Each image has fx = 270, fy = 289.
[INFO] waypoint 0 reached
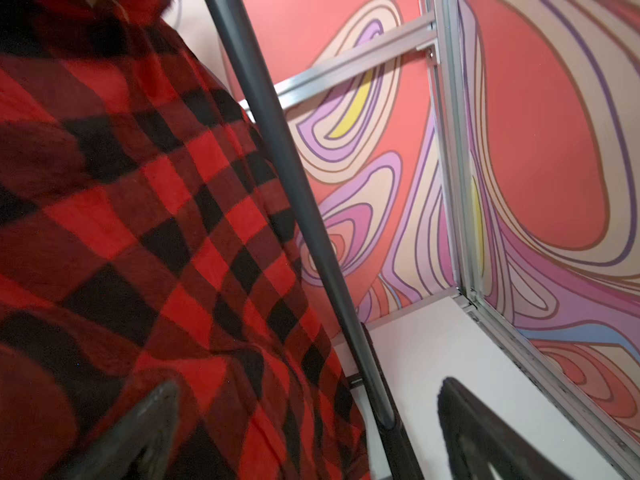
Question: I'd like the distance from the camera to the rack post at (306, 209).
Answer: Approx. 22.9 cm

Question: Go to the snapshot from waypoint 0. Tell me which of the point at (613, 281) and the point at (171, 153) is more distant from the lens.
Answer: The point at (613, 281)

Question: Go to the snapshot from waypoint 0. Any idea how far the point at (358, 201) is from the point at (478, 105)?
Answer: Approx. 21.4 cm

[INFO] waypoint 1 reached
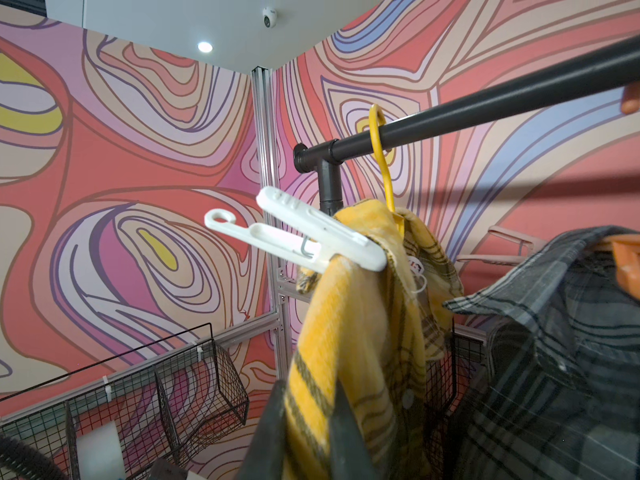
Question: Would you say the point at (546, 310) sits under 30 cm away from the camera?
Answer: Yep

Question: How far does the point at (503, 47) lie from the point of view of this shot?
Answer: Approx. 34.7 cm

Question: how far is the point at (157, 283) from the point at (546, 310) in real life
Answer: Approx. 57.7 cm

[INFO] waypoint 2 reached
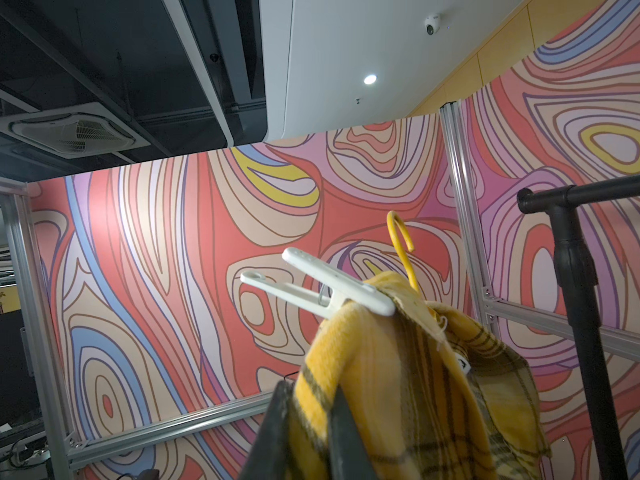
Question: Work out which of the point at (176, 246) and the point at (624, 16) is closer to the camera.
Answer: The point at (624, 16)

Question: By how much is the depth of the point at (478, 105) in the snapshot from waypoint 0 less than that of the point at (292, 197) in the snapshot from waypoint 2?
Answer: 27.2 cm

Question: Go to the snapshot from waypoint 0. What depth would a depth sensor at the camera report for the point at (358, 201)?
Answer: Approx. 48.3 cm

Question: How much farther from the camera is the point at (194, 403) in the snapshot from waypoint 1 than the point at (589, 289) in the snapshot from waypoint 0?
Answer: 24.3 cm

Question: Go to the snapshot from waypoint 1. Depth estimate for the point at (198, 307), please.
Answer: Approx. 57.3 cm

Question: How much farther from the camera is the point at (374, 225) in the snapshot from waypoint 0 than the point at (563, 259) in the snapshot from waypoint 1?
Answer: 36.5 cm

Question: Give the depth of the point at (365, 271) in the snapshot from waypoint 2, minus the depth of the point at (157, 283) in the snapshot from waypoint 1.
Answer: 16.8 cm

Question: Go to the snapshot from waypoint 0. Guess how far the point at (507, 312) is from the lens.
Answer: Approx. 49.5 cm

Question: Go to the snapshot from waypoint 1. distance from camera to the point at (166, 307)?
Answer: Approx. 52.9 cm

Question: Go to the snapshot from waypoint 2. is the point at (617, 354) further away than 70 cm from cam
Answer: Nope

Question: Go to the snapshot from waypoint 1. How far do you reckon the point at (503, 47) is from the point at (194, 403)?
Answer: Approx. 77.5 cm

